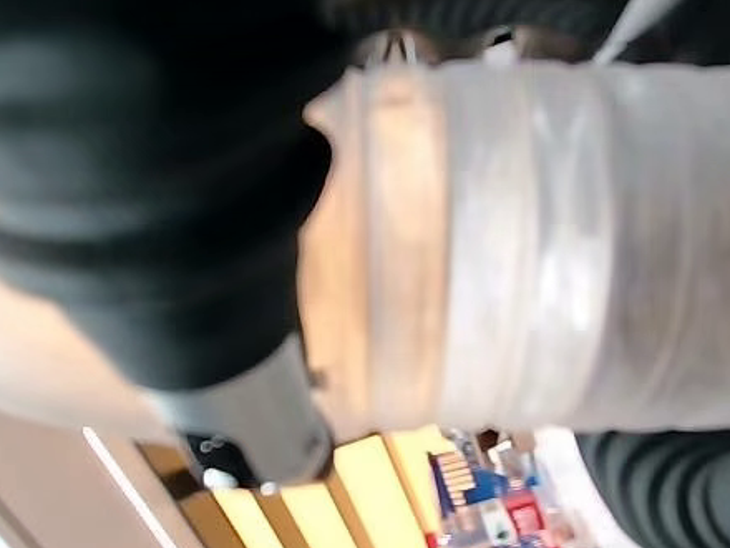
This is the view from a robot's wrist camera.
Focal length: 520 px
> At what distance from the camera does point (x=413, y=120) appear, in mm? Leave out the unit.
98
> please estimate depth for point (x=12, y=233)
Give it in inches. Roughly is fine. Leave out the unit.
3
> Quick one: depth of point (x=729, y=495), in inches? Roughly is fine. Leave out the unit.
6
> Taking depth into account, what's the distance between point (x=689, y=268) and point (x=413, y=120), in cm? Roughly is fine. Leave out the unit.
6
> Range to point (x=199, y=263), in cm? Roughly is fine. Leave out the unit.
6
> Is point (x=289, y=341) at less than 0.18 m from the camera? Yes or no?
yes
